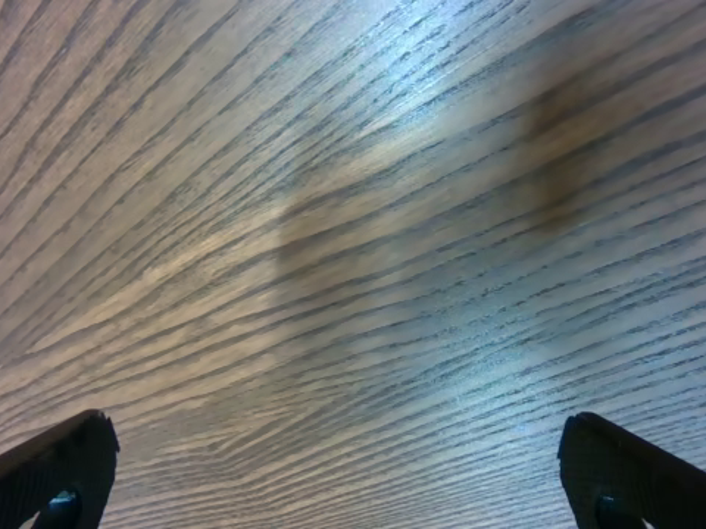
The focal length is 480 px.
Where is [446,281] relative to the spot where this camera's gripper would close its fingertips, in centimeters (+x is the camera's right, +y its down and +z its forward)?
(3.1, -2.9, 4.6)

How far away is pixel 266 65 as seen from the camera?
0.428ft

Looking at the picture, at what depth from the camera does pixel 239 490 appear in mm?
202

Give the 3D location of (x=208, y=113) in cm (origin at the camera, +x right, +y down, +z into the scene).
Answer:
(-4.3, -4.5, 14.0)

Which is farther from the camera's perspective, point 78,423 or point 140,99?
point 140,99

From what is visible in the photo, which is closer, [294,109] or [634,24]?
[634,24]

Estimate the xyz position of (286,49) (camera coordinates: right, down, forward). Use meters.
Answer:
(-0.018, -0.058, 0.127)

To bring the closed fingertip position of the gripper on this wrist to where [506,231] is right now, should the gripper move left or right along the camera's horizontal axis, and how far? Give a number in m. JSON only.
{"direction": "right", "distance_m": 0.045}

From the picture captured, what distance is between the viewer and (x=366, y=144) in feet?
0.432

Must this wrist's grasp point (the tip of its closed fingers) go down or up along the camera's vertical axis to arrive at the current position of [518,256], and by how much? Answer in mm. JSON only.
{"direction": "up", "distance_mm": 37}

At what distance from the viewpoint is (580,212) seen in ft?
0.406

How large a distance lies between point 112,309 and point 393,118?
0.130 metres

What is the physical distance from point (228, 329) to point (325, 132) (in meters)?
0.079

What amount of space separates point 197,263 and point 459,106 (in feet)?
0.322

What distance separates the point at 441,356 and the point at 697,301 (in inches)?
2.71

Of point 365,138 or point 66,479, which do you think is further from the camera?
point 365,138

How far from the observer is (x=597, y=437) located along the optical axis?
0.084m

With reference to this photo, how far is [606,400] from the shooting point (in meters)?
0.142

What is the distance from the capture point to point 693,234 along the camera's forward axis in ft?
0.391

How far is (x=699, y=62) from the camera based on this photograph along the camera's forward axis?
106mm

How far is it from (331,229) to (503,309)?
55mm

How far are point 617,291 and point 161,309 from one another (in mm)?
149

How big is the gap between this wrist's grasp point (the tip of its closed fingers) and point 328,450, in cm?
9.1

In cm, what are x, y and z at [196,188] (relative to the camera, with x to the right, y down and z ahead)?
(-5.0, -2.4, 15.1)

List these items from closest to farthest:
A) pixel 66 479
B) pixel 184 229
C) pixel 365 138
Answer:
pixel 66 479 → pixel 365 138 → pixel 184 229

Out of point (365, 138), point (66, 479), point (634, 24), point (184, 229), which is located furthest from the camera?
point (184, 229)

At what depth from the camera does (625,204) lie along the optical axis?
0.120m
